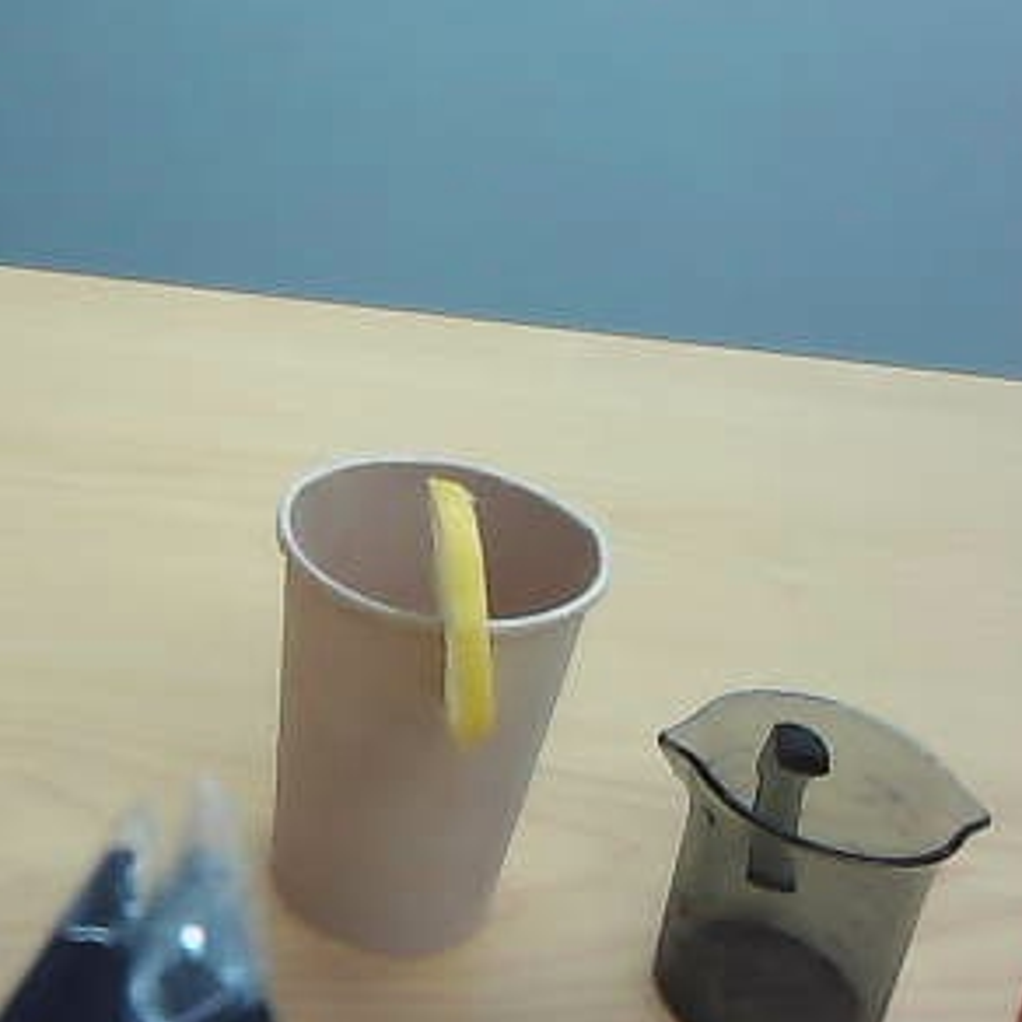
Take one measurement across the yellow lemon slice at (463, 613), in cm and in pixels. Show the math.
True size ≈ 5.2 cm
Endpoints: (453, 479), (474, 744)
Size in the image = √((474 - 453)² + (744 - 479)²) = 266 px
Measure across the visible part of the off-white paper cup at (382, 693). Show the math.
True size ≈ 6.4 cm
Endpoints: (282, 656), (541, 752)
Size in the image = √((541 - 282)² + (752 - 656)²) = 276 px
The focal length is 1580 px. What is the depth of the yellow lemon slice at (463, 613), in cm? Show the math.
Depth = focal length · true size / size in the image = 1580 · 5.2 / 266 = 30.9 cm
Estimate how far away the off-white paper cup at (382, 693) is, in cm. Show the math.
Depth = focal length · true size / size in the image = 1580 · 6.4 / 276 = 36.6 cm
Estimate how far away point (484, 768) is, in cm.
35.1
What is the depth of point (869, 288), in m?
0.761
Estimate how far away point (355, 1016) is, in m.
0.341
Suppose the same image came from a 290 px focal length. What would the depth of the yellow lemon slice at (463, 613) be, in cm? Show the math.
Depth = focal length · true size / size in the image = 290 · 5.2 / 266 = 5.7 cm
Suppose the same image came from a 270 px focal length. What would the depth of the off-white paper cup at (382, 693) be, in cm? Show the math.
Depth = focal length · true size / size in the image = 270 · 6.4 / 276 = 6.3 cm
